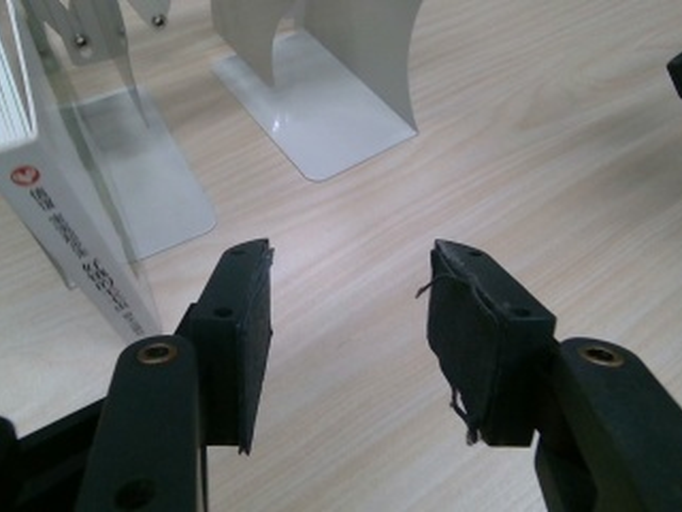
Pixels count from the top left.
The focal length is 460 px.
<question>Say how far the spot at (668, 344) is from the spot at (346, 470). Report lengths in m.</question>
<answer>about 0.179m</answer>
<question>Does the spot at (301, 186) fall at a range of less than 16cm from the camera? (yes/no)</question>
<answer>no</answer>
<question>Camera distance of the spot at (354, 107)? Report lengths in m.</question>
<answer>about 0.318m</answer>
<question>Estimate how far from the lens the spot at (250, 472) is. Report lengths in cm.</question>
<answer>about 19.1cm</answer>
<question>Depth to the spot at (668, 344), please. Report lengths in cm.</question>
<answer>about 24.6cm</answer>
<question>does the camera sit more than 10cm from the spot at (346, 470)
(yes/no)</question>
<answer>yes</answer>
